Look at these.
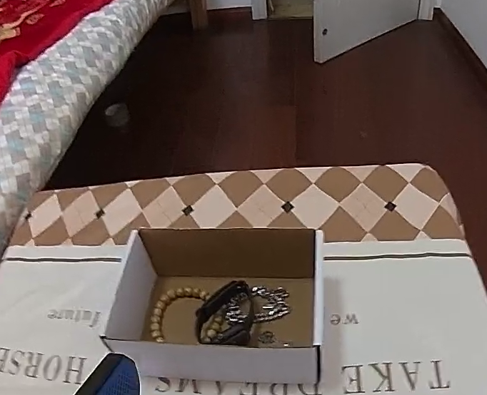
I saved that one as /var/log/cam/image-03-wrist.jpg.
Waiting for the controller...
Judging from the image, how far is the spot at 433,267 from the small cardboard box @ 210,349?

0.25 m

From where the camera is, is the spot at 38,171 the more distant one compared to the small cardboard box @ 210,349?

yes

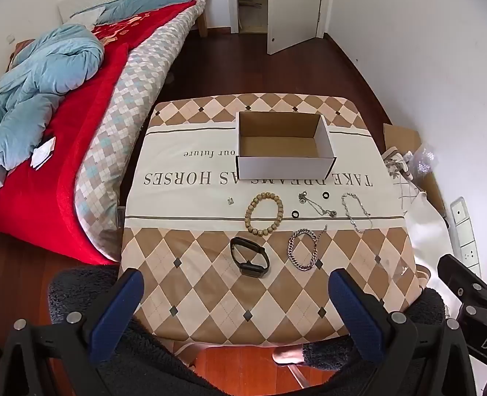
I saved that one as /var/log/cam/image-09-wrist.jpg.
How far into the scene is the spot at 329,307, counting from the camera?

0.32 m

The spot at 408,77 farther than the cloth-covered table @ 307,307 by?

0.49 m

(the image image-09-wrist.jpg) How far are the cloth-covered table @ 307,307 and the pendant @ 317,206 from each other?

0.19 m

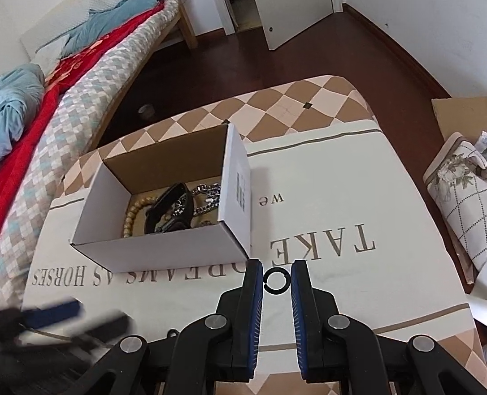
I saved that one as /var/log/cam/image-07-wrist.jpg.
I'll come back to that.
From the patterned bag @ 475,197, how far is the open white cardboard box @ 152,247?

0.60 m

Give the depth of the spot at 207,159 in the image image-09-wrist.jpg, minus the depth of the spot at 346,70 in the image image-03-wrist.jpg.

-1.22 m

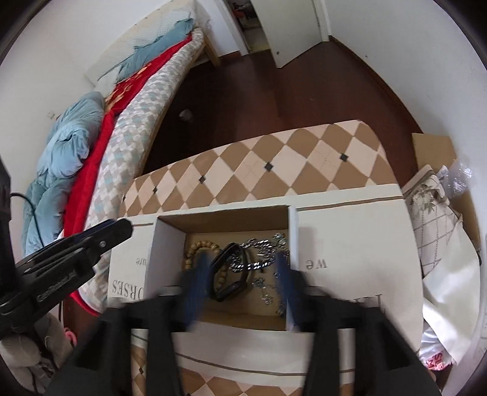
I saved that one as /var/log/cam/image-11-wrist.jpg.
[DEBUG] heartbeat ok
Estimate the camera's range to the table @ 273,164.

0.29 m

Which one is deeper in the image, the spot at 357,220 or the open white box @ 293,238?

the spot at 357,220

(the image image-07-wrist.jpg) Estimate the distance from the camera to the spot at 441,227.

0.59 m

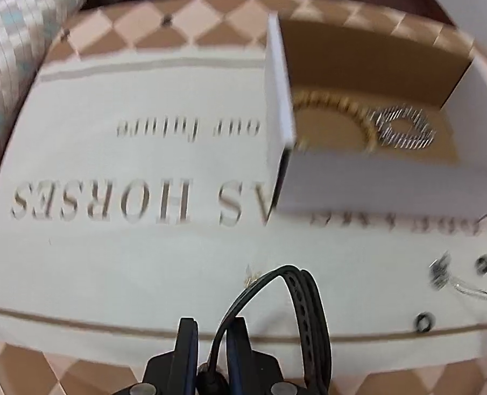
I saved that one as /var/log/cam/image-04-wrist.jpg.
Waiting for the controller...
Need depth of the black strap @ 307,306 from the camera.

0.12 m

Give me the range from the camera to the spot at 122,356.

0.17 m

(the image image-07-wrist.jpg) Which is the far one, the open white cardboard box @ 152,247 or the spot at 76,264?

the spot at 76,264

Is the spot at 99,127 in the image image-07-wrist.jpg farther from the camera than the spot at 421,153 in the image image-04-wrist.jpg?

yes

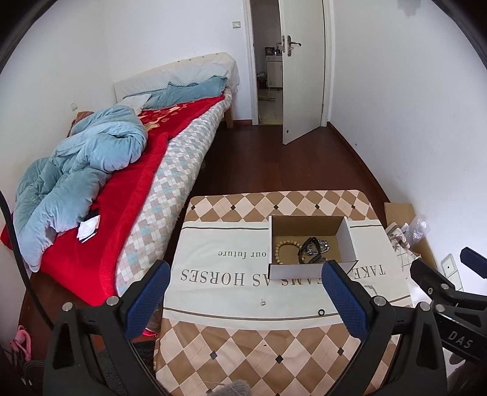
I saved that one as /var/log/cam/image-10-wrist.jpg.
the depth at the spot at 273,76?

3.80 m

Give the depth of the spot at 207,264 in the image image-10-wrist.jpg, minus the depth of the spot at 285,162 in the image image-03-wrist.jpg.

-0.89 m

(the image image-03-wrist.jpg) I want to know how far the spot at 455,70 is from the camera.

1.64 m

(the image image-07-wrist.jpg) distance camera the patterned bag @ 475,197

0.43 m

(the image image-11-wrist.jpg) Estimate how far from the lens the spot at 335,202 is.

0.23 m

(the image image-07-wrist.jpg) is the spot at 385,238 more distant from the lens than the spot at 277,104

no

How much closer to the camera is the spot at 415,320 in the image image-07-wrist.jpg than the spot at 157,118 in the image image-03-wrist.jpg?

1.39 m

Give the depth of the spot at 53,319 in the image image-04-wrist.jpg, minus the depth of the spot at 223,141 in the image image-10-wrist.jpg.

-1.69 m

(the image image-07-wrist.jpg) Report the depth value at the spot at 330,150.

0.31 m

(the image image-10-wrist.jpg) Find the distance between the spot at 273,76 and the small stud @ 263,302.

4.91 m

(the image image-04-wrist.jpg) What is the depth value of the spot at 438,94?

0.26 m

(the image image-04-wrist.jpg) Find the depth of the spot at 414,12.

1.17 m

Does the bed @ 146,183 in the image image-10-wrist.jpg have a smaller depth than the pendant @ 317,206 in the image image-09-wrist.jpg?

no

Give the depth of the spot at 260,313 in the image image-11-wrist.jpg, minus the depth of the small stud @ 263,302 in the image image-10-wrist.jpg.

-0.13 m

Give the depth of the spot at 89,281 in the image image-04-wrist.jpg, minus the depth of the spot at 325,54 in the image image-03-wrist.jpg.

-1.53 m

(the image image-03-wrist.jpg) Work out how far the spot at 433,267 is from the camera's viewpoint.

0.43 m

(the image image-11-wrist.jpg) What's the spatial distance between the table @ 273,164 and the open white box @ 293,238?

0.16 m

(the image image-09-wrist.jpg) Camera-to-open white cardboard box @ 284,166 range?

0.40 m

